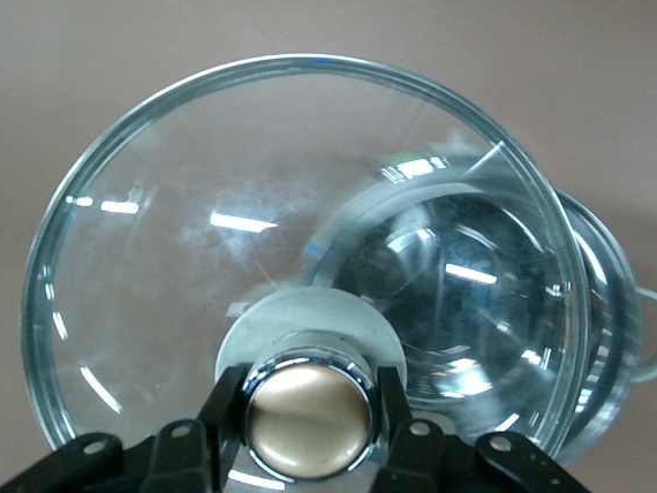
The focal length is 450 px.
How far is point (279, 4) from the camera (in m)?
0.394
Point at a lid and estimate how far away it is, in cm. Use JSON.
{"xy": [439, 205], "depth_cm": 20.6}
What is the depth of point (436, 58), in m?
0.396
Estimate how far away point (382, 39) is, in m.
0.395
